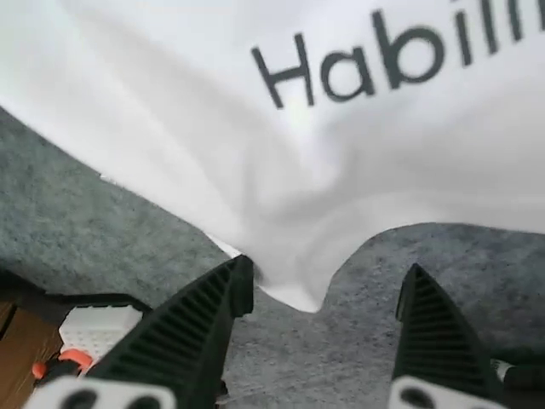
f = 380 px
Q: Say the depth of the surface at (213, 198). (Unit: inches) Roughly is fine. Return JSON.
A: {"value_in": 6}
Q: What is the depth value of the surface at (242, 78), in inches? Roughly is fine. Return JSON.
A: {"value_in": 5}
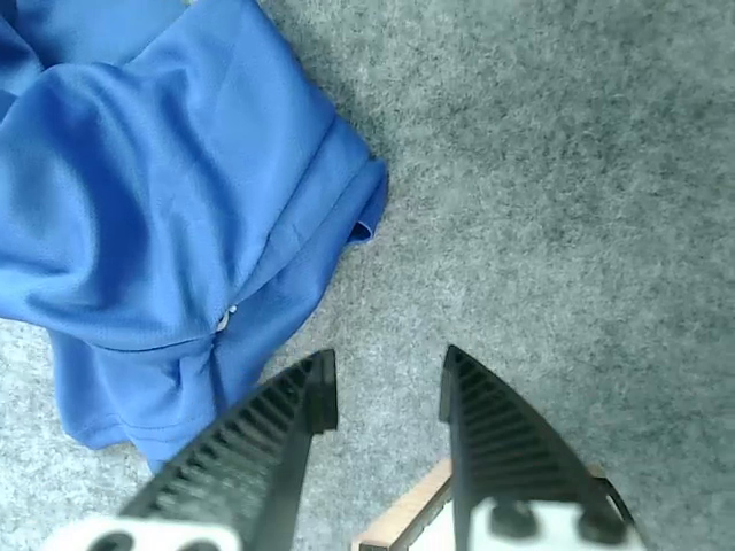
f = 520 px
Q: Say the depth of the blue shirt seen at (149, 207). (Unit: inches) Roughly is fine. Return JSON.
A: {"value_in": 7}
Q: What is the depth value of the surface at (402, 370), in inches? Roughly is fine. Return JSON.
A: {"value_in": 9}
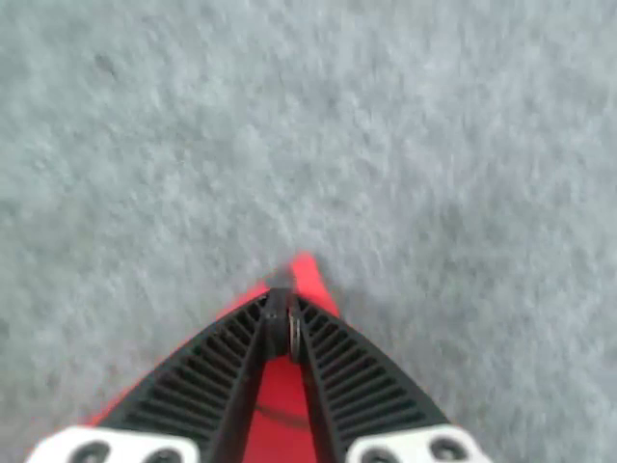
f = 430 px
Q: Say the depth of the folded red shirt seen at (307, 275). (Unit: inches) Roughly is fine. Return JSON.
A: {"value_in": 6}
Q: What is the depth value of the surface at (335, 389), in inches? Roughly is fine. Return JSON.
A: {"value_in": 4}
